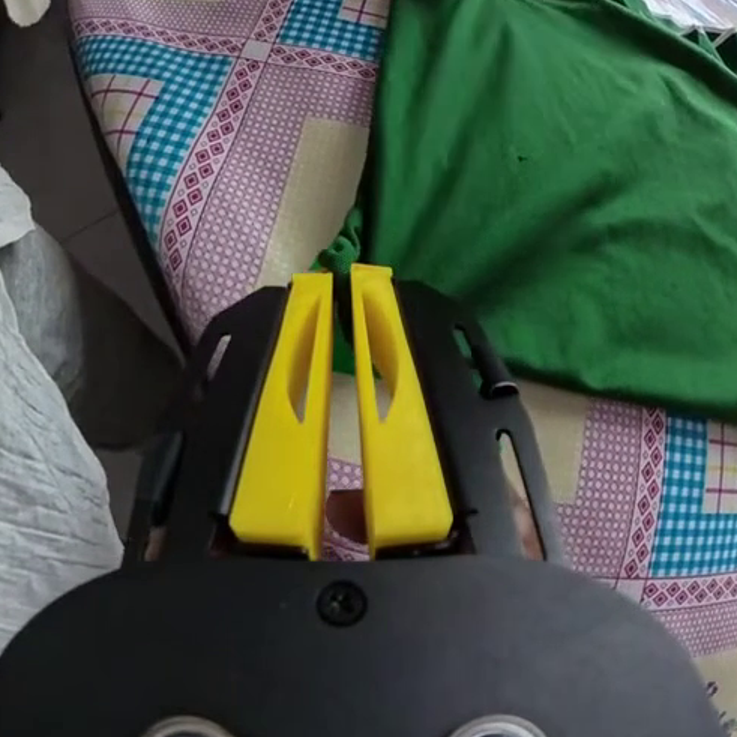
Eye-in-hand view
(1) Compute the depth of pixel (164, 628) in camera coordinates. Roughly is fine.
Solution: 5 centimeters.
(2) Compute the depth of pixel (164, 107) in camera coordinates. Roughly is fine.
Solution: 14 centimeters.
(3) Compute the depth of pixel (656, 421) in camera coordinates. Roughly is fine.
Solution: 15 centimeters.
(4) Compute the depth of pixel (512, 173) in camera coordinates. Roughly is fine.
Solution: 15 centimeters.
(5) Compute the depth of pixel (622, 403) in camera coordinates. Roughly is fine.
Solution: 15 centimeters.
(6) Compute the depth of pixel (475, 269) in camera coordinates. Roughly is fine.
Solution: 14 centimeters.
